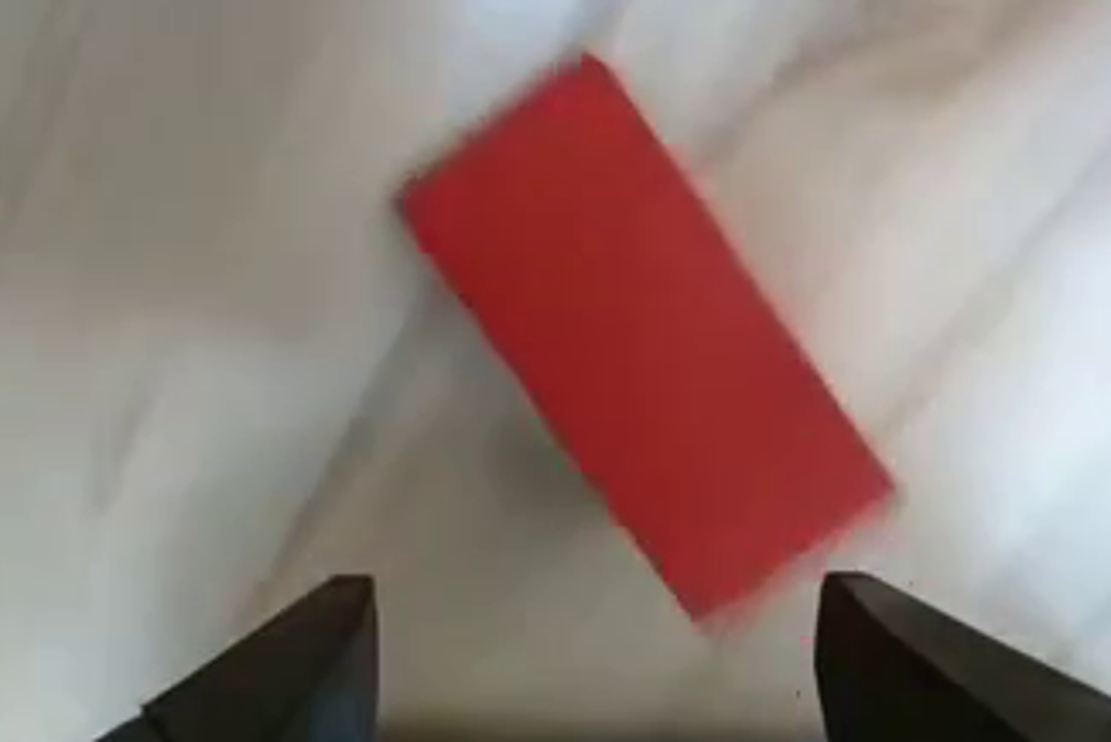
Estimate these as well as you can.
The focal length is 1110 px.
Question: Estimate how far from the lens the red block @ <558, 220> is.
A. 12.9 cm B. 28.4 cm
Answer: A. 12.9 cm

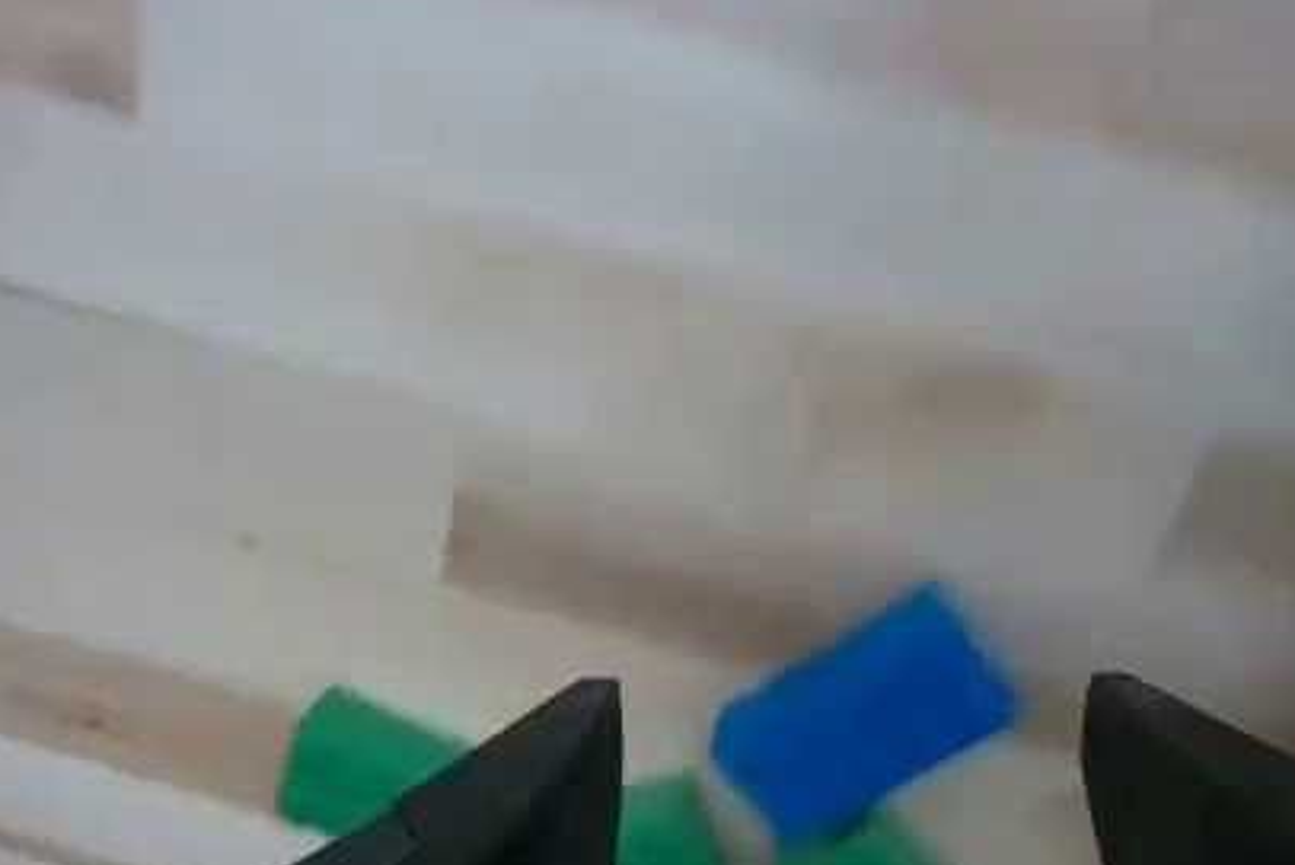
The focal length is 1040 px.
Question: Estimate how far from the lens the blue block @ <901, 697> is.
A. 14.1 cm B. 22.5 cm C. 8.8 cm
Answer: B. 22.5 cm

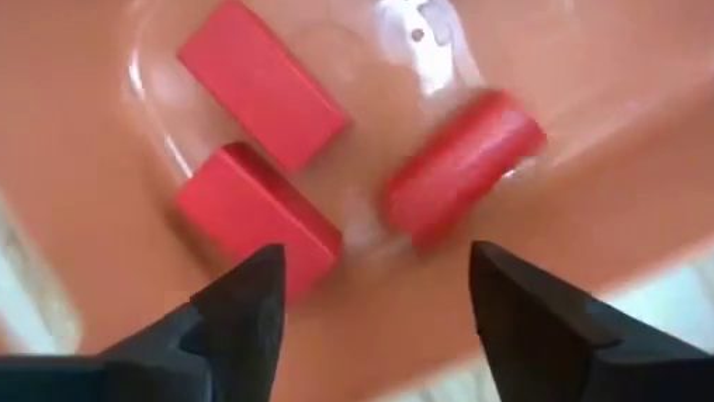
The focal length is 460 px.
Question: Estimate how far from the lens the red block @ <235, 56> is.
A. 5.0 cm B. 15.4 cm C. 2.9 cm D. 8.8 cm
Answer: B. 15.4 cm

